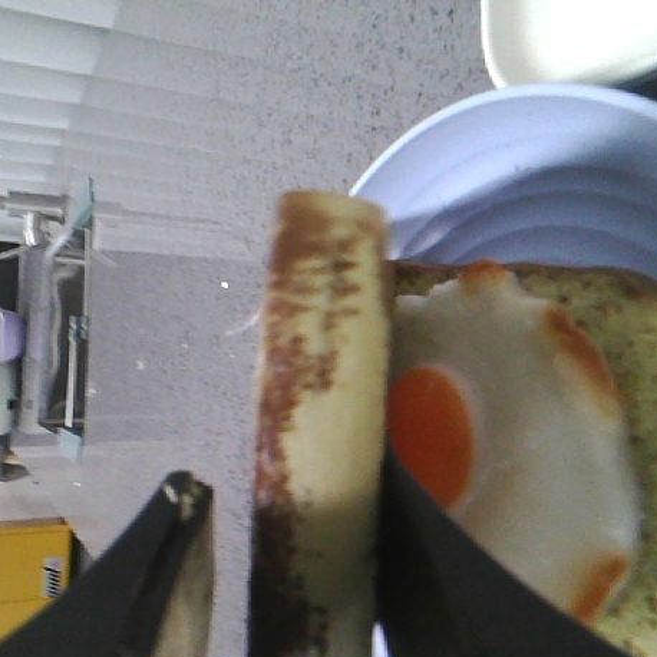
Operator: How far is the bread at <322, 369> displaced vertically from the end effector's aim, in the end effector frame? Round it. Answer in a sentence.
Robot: From the hand camera's perspective, the bread at <322, 369> is offset from the gripper centerline by 3 cm up.
